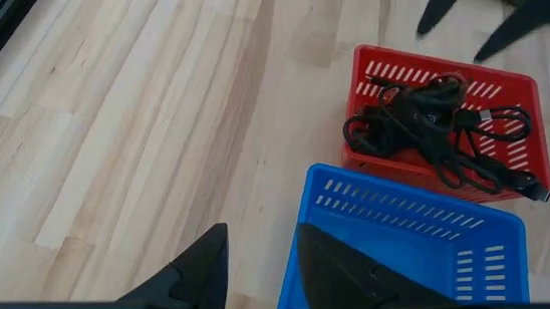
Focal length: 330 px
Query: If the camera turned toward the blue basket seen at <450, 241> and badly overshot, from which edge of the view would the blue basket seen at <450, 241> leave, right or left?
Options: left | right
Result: left
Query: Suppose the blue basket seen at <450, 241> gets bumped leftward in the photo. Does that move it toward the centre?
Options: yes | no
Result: yes
